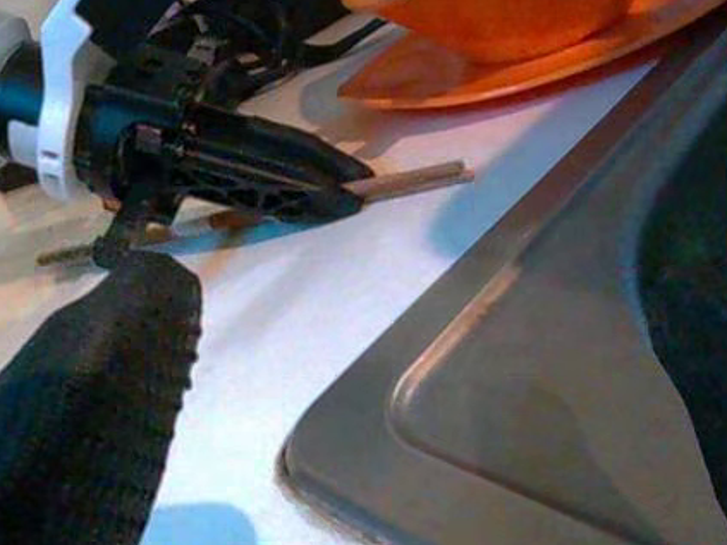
[request] Guess how far the spot at (449, 210) is from the lens. Use centimeters. Answer in JSON.
[reply] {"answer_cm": 24.7}
[request] Estimate how far from the lens the spot at (566, 318) is. Use centimeters. Answer in JSON.
[reply] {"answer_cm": 17.5}
[request] Compare the depth of the spot at (86, 496) and the spot at (488, 511). Which is farther? Answer in JSON.
[reply] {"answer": "spot at (488, 511)"}
[request] camera to the spot at (284, 315) distance pls
Use centimeters. Answer in JSON.
[reply] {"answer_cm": 23.3}
